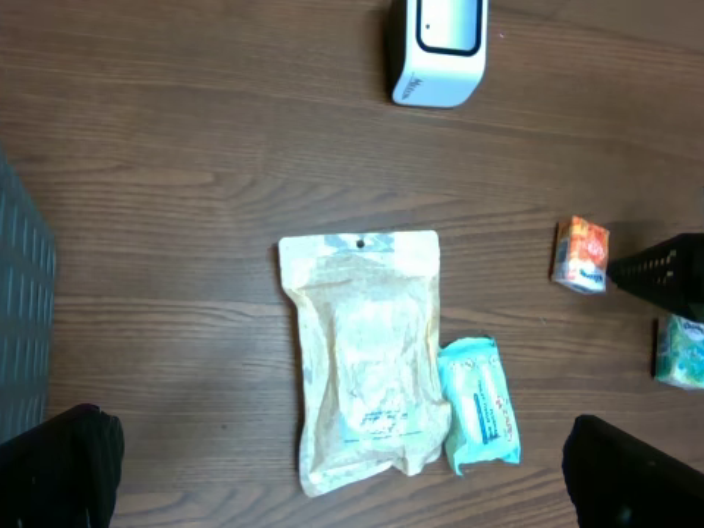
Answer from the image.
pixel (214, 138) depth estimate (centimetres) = 45.8
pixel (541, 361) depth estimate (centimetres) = 52.1
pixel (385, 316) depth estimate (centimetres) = 44.3
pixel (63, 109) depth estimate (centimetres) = 42.2
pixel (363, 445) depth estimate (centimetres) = 41.6
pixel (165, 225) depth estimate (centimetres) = 43.0
